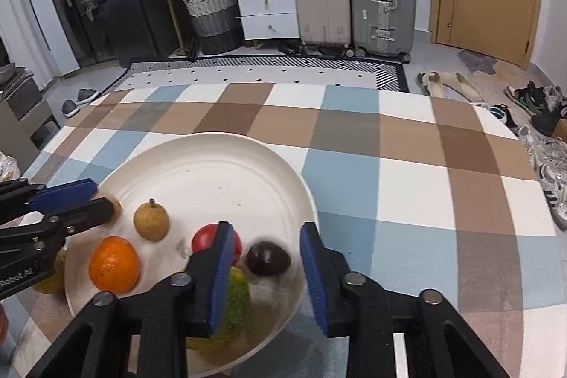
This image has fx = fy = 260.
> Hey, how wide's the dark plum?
2.7 cm.
